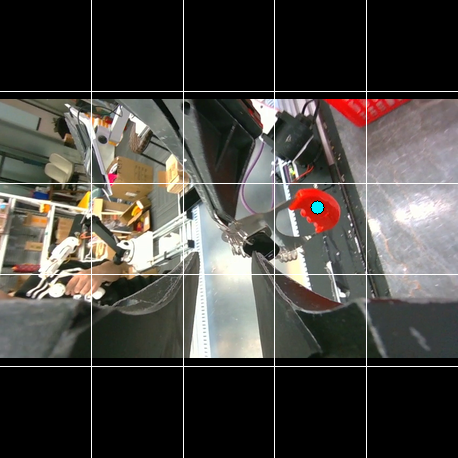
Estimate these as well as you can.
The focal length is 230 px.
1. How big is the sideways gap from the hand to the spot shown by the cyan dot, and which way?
6.5 cm right
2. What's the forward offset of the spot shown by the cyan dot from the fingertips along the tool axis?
3.3 cm
